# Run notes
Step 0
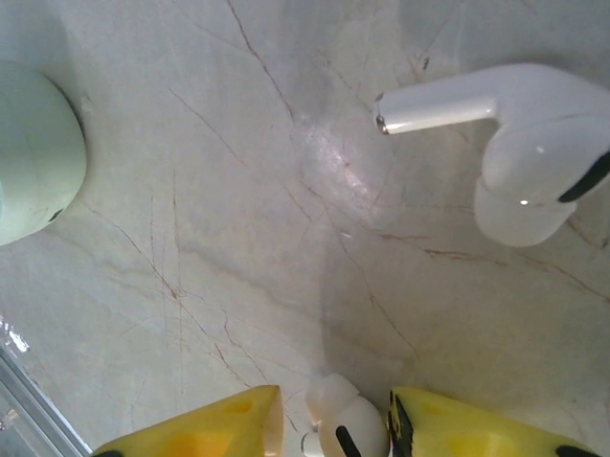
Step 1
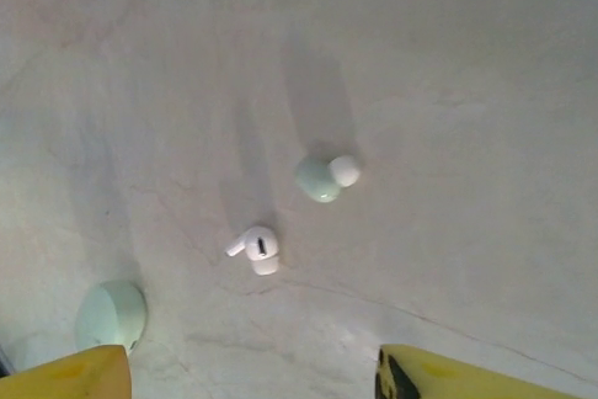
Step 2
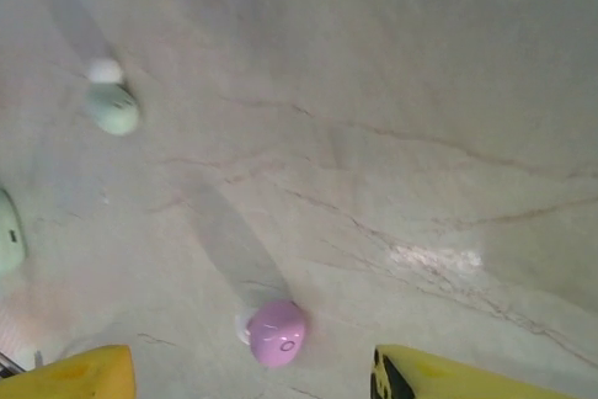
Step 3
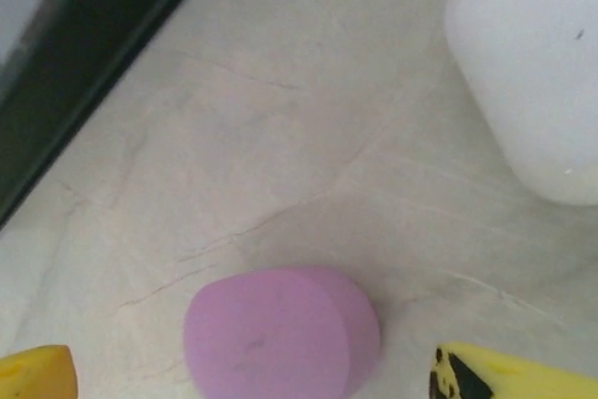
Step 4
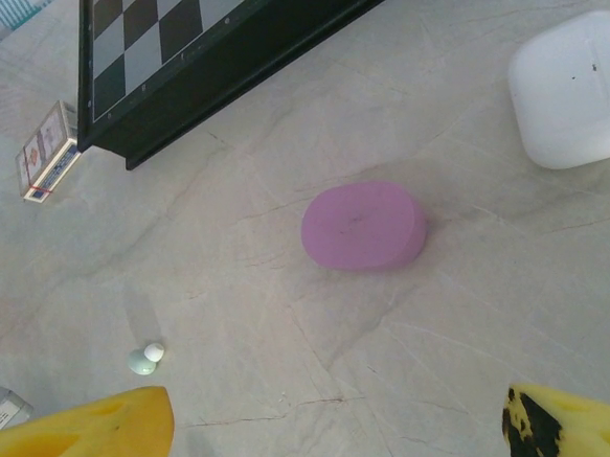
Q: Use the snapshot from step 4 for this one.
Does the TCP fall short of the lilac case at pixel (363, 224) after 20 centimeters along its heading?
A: No
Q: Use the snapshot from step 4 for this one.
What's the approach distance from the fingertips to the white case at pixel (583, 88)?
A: The fingertips would draw even with the white case at pixel (583, 88) after a forward move of 9.7 centimeters.
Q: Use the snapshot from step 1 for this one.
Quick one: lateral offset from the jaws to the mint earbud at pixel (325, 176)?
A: Laterally, the mint earbud at pixel (325, 176) lies away from the gripper tips by 3.1 centimeters to the right.
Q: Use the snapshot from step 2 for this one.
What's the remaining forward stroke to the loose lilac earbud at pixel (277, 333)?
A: Ignoring sideways offset, the loose lilac earbud at pixel (277, 333) is ahead of the fingertips along the tool axis by 3.8 centimeters.
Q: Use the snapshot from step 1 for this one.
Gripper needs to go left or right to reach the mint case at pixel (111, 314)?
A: Horizontally, the mint case at pixel (111, 314) is offset from the gripper to the left.
